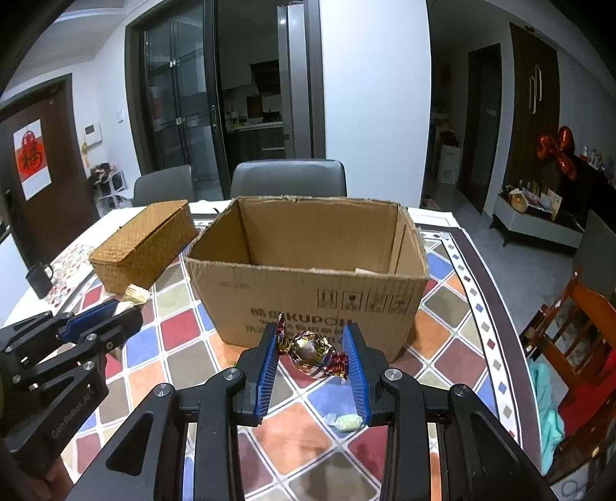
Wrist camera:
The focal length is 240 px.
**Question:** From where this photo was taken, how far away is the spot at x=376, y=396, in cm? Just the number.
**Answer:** 6.6

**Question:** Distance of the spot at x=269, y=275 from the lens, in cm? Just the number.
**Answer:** 19.9

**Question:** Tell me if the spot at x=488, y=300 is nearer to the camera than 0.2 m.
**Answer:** no

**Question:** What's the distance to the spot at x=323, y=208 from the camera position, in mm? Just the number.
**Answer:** 307

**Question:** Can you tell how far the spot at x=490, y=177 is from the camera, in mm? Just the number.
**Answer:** 1932

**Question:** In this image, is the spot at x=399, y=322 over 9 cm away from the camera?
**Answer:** yes

